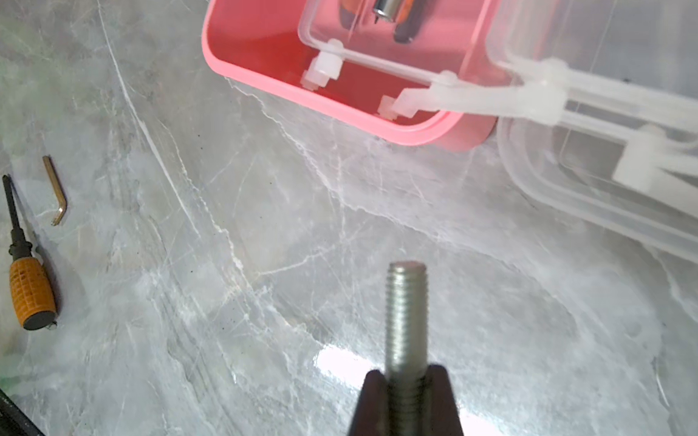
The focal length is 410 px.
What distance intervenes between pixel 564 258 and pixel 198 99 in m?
0.282

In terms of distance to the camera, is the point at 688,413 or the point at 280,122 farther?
the point at 280,122

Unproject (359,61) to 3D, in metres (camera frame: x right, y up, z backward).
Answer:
(0.004, 0.054, -0.145)

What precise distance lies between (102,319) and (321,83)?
30.9cm

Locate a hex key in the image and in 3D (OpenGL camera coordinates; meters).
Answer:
(57,190), at (-0.276, 0.029, -0.429)

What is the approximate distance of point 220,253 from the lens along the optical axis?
0.308 m

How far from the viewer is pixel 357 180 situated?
0.248m

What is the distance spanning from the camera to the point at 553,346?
188 mm

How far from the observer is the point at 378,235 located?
0.786 ft

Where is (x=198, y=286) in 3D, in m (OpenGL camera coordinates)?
(-0.105, -0.044, -0.319)

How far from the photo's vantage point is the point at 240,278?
11.68 inches

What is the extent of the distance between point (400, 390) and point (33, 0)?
0.619 meters

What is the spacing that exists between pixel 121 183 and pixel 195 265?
11.7 cm

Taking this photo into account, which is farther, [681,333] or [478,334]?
[478,334]

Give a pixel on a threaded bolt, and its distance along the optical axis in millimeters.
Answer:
(406,305), 96 millimeters

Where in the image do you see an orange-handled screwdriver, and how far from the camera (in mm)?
(30,287), 407 mm

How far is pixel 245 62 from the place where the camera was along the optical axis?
22.9 centimetres

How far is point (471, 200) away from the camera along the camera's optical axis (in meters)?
0.210

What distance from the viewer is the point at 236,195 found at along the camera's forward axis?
0.302 meters

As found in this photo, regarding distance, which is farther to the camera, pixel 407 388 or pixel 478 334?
pixel 478 334
